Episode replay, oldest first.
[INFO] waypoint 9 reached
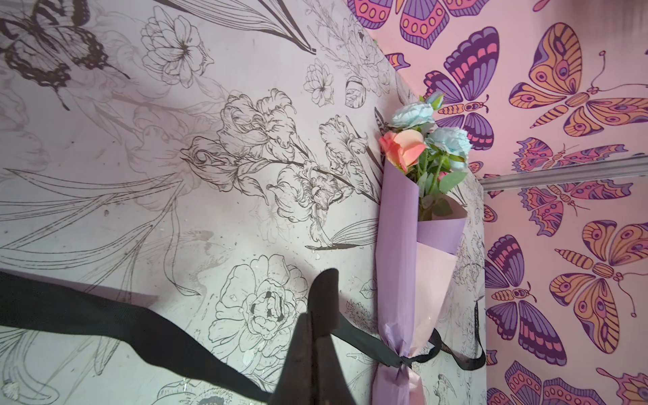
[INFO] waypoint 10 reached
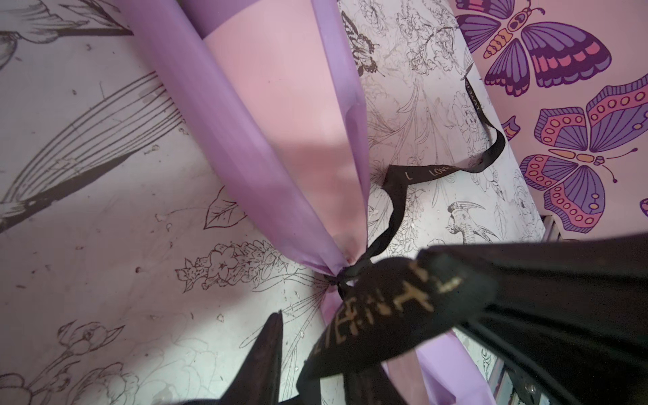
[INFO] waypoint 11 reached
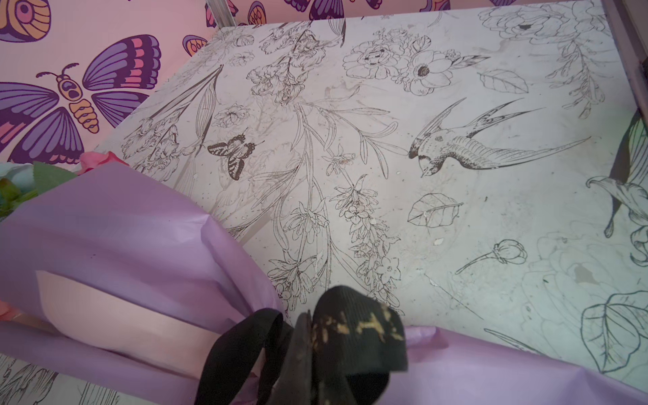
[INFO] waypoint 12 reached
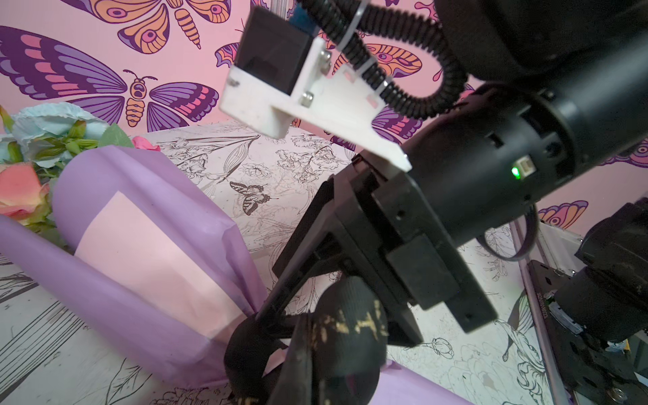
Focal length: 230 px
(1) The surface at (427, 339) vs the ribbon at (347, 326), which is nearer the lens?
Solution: The ribbon at (347, 326).
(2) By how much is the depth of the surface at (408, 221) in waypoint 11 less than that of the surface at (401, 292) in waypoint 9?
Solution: 10.1 cm.
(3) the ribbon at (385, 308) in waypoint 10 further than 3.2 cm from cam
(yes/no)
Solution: Yes.
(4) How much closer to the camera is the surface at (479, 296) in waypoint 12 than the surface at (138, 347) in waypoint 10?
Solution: 4.3 cm.
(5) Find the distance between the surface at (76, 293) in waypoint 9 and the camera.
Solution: About 14.8 cm.
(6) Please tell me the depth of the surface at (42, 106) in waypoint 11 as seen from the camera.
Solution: About 37.2 cm.
